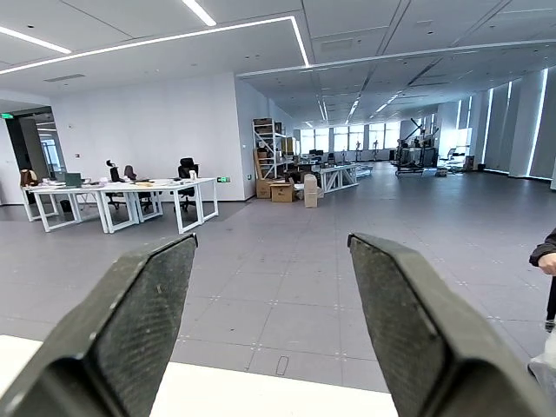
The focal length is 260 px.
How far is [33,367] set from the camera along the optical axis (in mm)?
62

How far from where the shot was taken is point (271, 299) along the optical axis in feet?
6.224

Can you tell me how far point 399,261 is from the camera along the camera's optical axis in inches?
2.74

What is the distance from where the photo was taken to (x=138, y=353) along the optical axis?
70 millimetres

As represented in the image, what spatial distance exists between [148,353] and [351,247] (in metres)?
0.077

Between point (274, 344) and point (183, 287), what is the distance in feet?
4.959

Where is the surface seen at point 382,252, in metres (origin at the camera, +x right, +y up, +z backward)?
(0.030, -0.008, -0.074)

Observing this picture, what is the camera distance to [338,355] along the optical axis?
1356 mm

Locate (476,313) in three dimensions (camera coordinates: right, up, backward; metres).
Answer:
(0.053, -0.023, -0.070)

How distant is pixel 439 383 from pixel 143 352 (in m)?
0.076

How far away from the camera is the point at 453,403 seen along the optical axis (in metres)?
0.066

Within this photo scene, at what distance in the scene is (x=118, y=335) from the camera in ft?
0.212

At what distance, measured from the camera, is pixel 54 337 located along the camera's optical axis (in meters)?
0.064

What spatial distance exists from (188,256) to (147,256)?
0.087 ft

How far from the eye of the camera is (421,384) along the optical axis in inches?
2.77

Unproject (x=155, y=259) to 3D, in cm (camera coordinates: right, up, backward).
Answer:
(-3.3, -0.9, -7.2)

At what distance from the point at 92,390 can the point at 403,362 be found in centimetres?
8.2

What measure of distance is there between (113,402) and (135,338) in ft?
0.060
